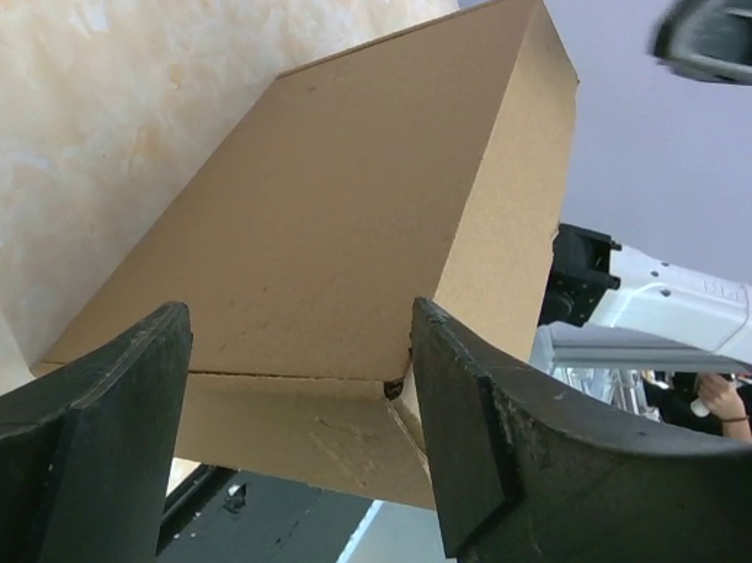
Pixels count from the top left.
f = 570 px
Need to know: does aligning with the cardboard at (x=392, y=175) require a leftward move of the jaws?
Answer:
No
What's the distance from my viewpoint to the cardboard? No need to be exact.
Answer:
9 inches
